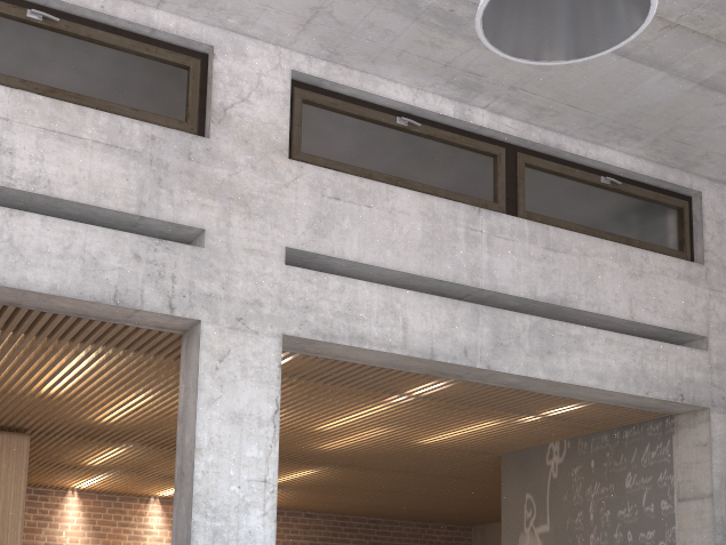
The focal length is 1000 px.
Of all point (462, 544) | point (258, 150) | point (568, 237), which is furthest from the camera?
point (462, 544)

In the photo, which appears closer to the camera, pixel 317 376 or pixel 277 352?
pixel 277 352

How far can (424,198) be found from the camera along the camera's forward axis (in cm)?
695

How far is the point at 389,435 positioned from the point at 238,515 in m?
3.54

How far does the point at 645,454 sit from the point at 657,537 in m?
0.70

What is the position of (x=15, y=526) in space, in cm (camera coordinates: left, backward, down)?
(312, -859, 224)

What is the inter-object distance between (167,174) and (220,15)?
1058 millimetres

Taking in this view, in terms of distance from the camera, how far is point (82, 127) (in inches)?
230

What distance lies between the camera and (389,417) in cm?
832

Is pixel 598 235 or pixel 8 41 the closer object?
pixel 8 41

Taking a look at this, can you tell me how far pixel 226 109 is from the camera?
6.37 metres

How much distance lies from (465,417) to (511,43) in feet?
18.6

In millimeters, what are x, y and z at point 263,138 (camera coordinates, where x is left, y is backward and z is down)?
(621, -6443, -809)

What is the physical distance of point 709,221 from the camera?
832 cm

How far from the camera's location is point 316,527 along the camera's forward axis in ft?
47.4

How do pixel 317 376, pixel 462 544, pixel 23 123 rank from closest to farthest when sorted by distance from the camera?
pixel 23 123 → pixel 317 376 → pixel 462 544

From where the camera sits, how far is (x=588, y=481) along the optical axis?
869cm

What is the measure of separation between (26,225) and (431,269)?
2.64 meters

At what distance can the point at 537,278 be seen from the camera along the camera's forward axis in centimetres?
725

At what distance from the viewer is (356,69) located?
695cm

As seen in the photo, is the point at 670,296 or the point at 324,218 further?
the point at 670,296

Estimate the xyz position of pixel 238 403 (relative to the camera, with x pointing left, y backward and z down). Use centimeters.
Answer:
(73, -580, 76)

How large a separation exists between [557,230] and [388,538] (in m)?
8.73
